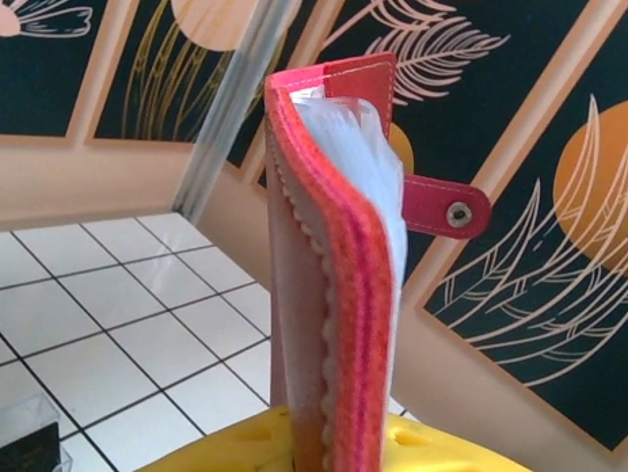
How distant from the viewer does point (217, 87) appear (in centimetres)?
88.8

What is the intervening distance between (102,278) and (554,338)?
0.60 m

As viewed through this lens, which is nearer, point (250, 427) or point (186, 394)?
point (250, 427)

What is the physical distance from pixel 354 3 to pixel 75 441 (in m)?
0.68

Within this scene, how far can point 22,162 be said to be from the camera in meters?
0.68

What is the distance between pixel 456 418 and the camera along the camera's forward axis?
2.581 feet

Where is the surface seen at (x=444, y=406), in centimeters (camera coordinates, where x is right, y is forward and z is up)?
(19.5, 79.5, -25.5)

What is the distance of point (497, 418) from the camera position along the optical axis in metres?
0.76

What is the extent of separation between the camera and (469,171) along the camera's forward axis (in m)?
0.74

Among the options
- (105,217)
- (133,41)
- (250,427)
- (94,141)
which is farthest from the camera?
(105,217)

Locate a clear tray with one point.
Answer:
(25, 410)

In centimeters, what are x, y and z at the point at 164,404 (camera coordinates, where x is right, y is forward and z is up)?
(-15.5, 55.7, -17.6)

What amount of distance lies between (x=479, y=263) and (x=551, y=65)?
27.5 cm

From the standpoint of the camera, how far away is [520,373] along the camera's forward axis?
2.420 ft

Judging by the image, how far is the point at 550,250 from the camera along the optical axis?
0.70m

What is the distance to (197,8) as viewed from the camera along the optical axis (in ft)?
2.48

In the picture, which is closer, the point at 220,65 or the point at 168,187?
the point at 220,65

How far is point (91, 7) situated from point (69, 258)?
1.007ft
